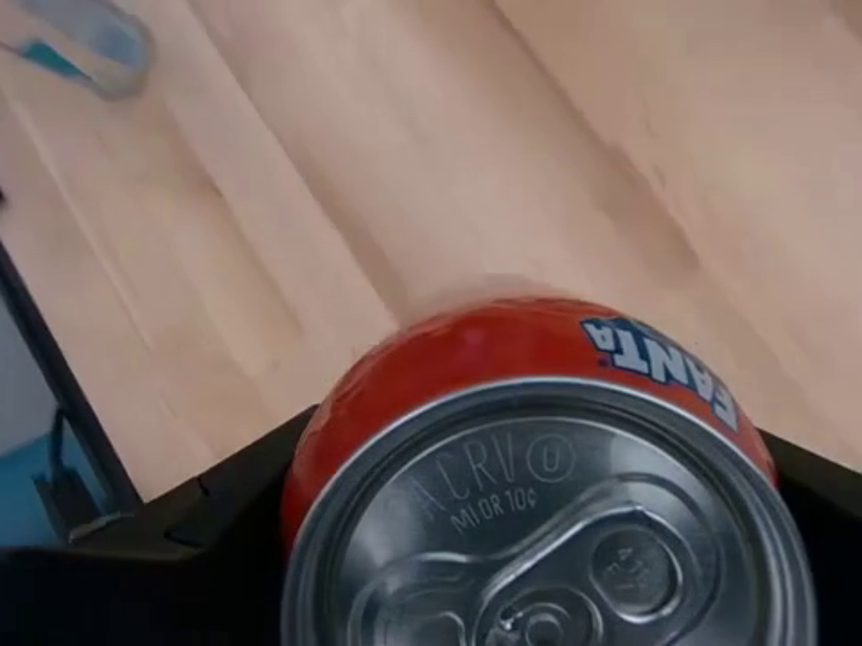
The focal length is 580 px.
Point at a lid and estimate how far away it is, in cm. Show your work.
Position in the image: (546, 519)
Edge pixels: (311, 512), (785, 512)
Apparent size = 785 − 311 = 474 px
Actual size ≈ 5.2 cm
Depth = focal length × actual size / apparent size = 580 × 5.2 / 474 = 6.4 cm
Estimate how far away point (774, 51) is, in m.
0.27
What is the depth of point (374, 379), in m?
0.07
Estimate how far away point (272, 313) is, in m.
0.33
